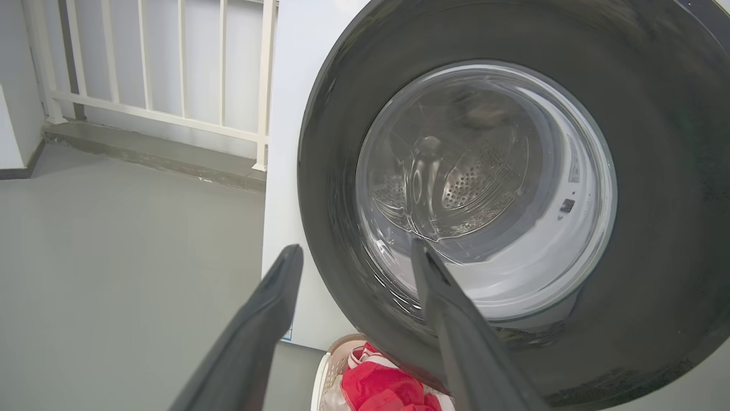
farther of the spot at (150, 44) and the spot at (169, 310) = the spot at (150, 44)
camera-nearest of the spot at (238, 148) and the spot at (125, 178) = the spot at (125, 178)
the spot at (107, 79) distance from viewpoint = 1065 mm
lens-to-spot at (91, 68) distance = 1050 mm
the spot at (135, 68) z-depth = 1043 mm
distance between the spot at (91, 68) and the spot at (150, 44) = 292 mm
